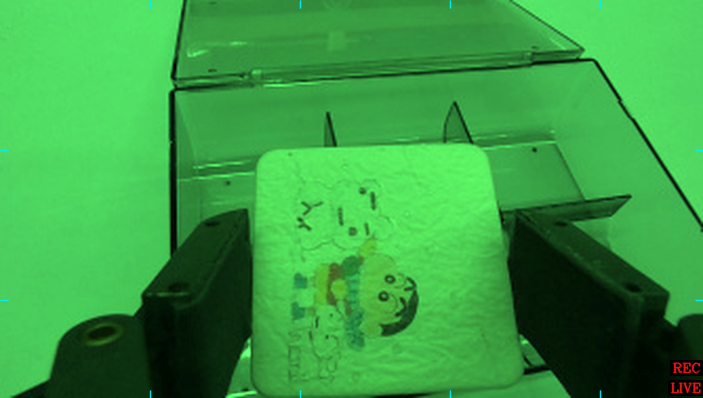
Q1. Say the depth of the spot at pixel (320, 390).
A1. 0.084m

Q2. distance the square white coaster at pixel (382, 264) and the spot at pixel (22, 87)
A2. 0.223m

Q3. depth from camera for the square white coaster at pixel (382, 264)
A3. 0.094m

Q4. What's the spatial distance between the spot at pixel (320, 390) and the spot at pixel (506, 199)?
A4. 0.157m

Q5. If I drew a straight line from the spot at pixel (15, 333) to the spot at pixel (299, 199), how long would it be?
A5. 0.138m

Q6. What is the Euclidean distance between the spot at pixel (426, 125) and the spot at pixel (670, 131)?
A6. 0.149m

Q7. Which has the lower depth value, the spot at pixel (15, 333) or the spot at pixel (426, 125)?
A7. The spot at pixel (15, 333)

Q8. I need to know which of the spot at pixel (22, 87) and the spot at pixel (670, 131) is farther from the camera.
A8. The spot at pixel (670, 131)

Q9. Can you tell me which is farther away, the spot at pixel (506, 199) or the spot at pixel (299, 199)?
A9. The spot at pixel (506, 199)

